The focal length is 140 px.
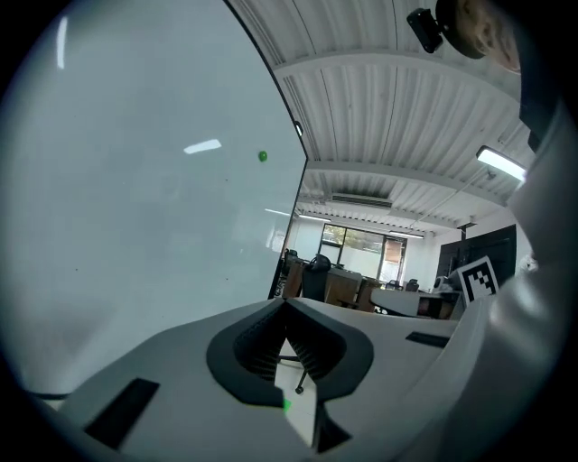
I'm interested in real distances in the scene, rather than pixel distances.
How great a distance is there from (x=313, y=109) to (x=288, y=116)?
1.52 metres

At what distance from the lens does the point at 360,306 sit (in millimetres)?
1593

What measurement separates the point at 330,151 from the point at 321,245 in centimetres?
361.2

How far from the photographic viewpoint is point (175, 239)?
0.21 meters

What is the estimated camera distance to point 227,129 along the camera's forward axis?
0.823 ft

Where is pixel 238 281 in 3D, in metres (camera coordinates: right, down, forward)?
(-0.155, 0.162, 0.398)

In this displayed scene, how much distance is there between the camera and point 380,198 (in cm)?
308.1

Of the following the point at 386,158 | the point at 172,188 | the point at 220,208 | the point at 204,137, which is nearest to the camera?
the point at 172,188

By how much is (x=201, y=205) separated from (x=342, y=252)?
5.28 metres

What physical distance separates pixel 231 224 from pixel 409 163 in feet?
9.25

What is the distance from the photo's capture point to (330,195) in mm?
3686

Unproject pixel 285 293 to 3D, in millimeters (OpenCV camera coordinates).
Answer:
(-41, 1044, 2088)

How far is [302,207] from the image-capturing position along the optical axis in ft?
15.60

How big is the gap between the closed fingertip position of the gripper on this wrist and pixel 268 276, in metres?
0.50

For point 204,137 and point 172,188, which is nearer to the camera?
point 172,188

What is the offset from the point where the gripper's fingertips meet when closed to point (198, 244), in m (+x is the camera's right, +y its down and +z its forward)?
(-0.196, -0.023, 0.145)

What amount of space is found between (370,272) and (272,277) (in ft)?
16.96

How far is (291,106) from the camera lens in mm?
1442

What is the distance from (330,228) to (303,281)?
419.8 centimetres

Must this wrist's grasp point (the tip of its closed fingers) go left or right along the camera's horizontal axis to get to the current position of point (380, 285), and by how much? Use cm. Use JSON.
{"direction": "right", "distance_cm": 122.8}

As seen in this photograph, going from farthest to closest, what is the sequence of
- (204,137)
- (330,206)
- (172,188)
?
(330,206)
(204,137)
(172,188)

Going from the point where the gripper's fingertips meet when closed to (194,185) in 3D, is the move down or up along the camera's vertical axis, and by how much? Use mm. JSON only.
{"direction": "up", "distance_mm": 137}

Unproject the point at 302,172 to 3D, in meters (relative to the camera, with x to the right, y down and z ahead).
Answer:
(0.073, -0.304, 0.695)

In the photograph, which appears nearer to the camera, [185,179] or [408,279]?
[185,179]

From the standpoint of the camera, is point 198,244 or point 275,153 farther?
point 275,153

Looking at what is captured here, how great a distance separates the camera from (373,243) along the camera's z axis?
4596 mm

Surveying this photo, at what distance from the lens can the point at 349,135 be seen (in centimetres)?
168.9
